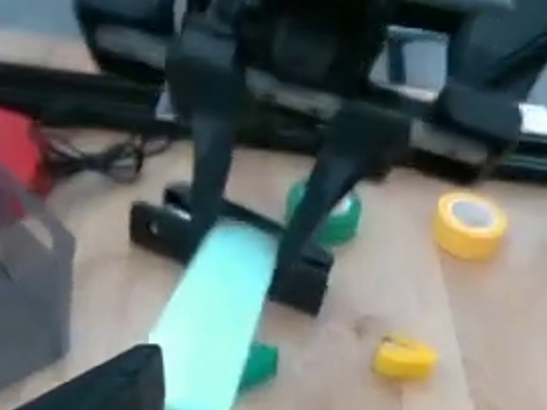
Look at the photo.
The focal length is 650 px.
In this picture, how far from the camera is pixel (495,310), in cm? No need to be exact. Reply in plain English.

The distance between the lens and pixel (495,310) is 49 centimetres.

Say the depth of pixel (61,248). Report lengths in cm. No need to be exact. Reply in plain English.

Along the camera's viewing axis, pixel (61,248) is 38 centimetres out.

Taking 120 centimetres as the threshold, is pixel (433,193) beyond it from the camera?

No

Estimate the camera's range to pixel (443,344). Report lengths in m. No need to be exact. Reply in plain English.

The estimated depth of pixel (443,344) from the camera is 0.45 metres.

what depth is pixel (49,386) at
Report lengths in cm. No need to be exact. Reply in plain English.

Looking through the camera, pixel (49,386) is about 39 centimetres away.

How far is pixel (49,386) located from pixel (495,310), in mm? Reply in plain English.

The distance of pixel (49,386) from pixel (495,310) is about 322 millimetres.

